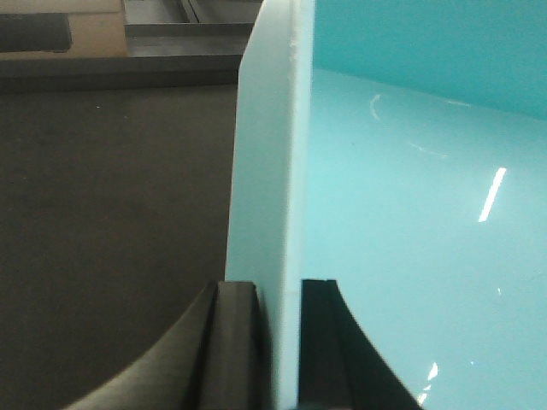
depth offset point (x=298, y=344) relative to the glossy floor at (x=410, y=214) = -145 millimetres
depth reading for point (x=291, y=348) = 83 millimetres
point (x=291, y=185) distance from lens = 103 millimetres
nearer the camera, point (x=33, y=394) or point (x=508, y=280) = Point (x=508, y=280)
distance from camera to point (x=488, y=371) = 215 millimetres
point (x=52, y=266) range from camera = 556 millimetres
